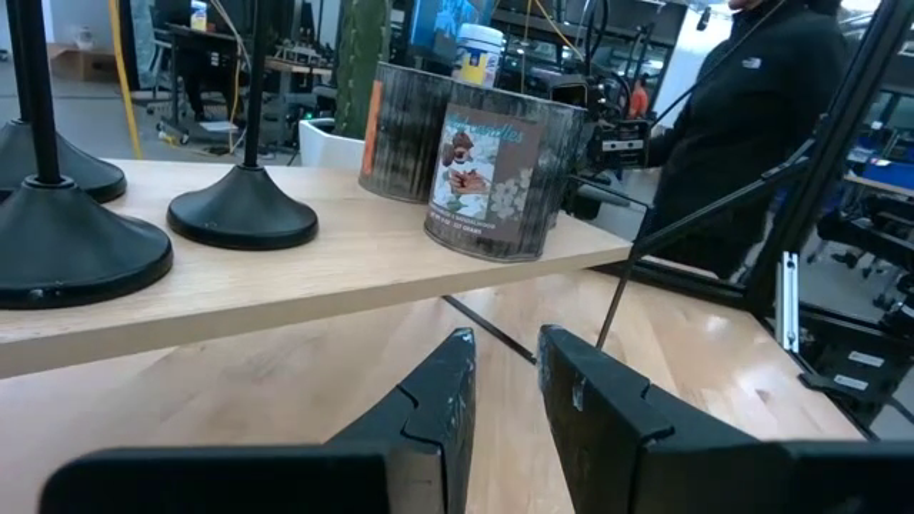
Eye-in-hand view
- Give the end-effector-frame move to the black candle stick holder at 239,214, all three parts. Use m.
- left 0.113 m, up 0.003 m, forward 0.110 m
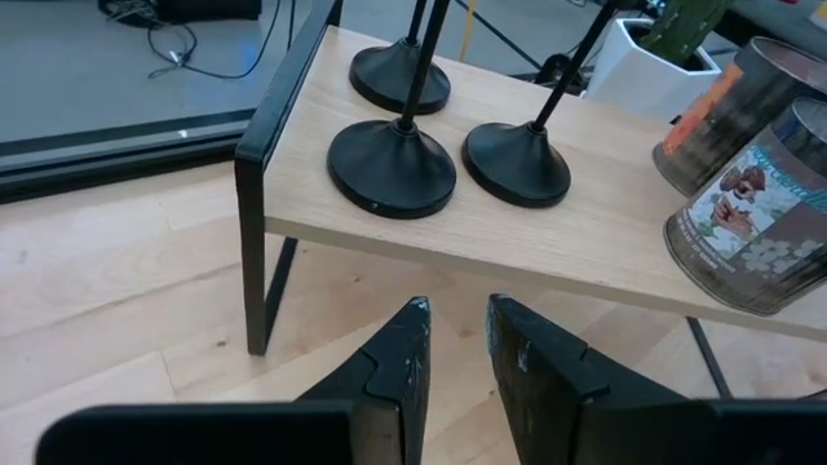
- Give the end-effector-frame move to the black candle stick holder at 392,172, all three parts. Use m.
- left 0.022 m, up 0.015 m, forward 0.105 m
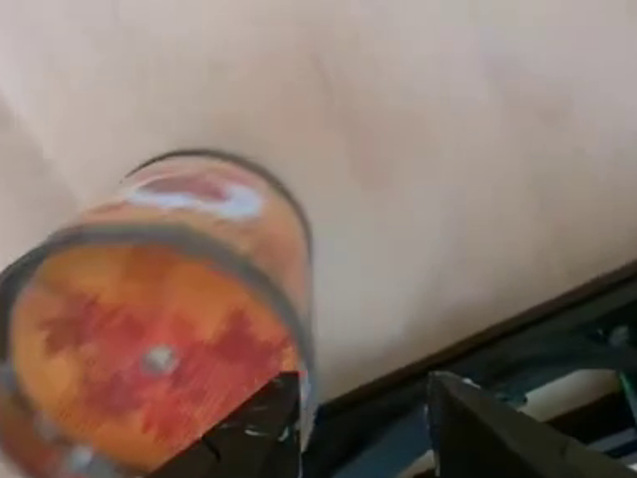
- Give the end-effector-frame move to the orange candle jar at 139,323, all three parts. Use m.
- left 0.053 m, up 0.005 m, forward 0.025 m
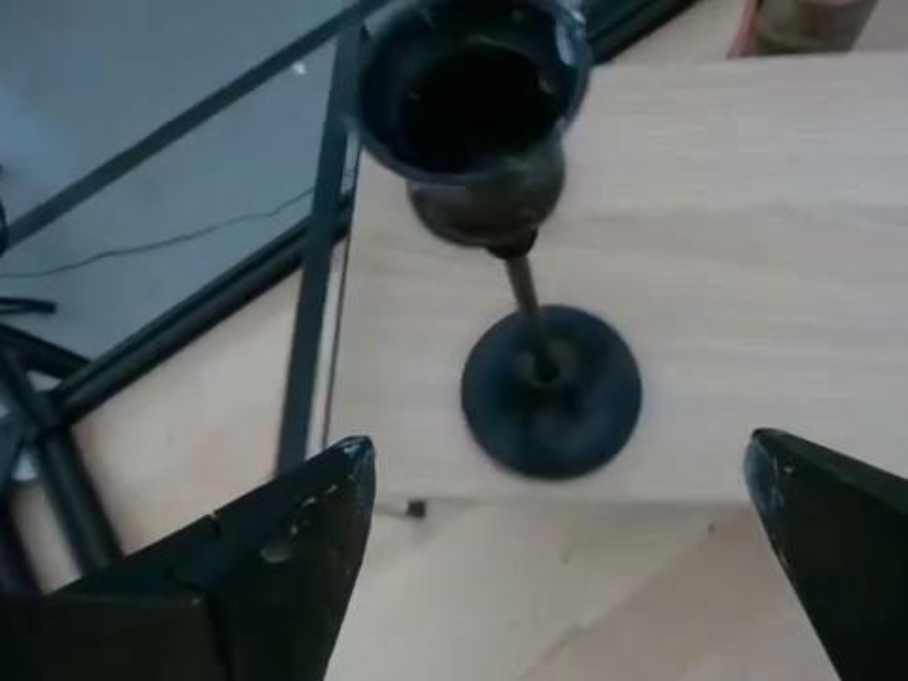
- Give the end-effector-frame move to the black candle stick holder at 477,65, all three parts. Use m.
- left 0.014 m, up 0.064 m, forward 0.004 m
